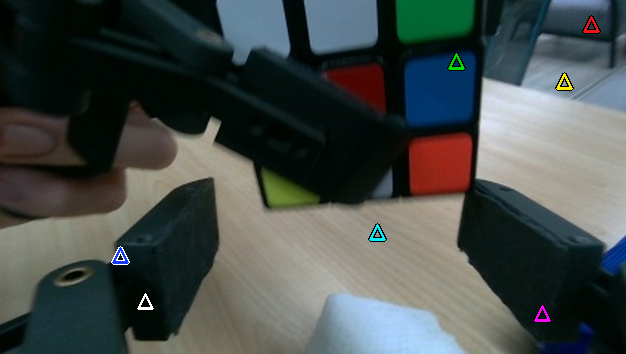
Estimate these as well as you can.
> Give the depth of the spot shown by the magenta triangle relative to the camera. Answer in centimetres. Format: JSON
{"estimate_cm": 8.1}
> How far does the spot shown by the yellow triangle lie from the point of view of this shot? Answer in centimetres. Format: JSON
{"estimate_cm": 224.3}
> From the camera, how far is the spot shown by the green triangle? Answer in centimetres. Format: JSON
{"estimate_cm": 6.1}
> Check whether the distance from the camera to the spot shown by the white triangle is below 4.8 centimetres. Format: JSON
{"estimate": false}
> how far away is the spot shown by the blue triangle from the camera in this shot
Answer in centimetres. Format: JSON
{"estimate_cm": 7.5}
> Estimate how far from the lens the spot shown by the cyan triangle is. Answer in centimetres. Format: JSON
{"estimate_cm": 23.0}
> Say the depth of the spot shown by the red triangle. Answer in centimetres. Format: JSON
{"estimate_cm": 239.9}
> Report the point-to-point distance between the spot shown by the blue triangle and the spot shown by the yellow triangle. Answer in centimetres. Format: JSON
{"estimate_cm": 291.7}
